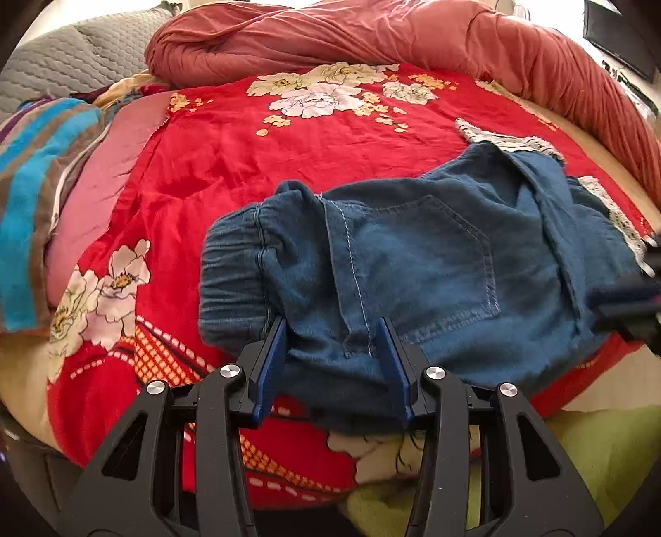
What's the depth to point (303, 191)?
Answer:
~15cm
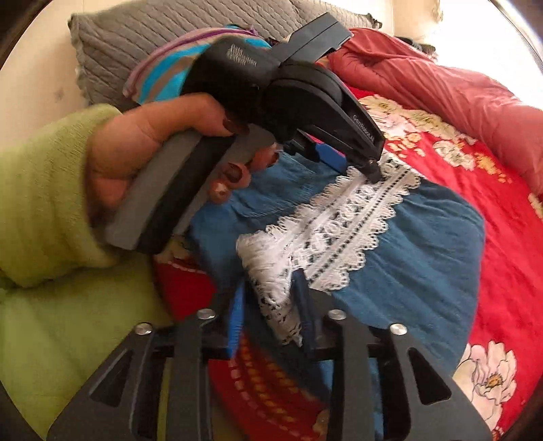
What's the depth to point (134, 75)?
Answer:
~42cm
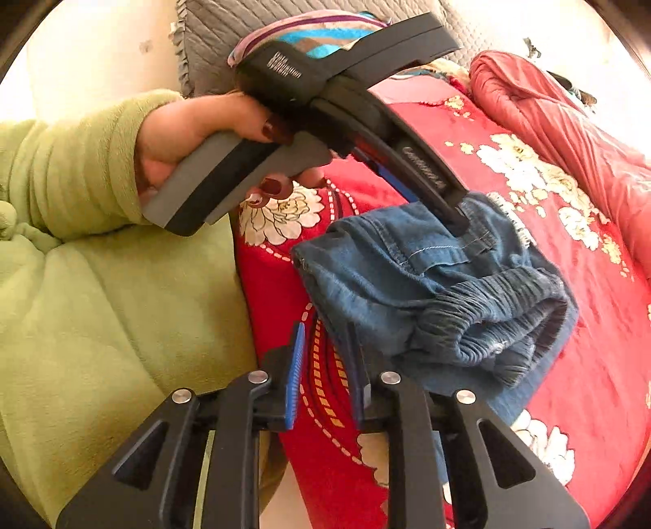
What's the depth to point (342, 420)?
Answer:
~13cm
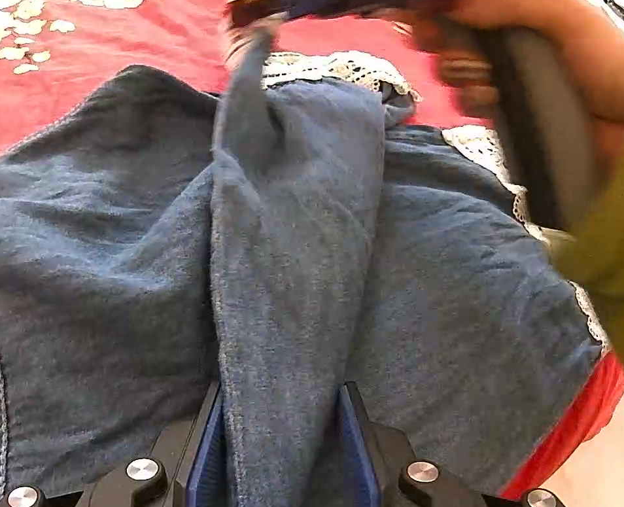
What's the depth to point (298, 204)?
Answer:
~15cm
